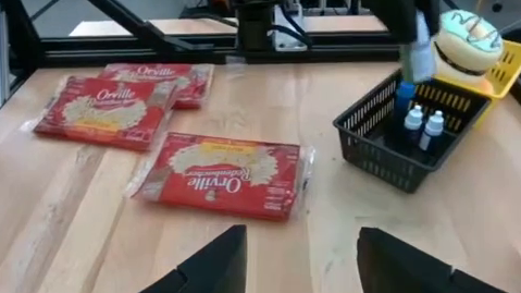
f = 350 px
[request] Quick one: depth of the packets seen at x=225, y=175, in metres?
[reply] ~0.361 metres
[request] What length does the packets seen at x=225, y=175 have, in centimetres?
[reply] ~16.6 centimetres
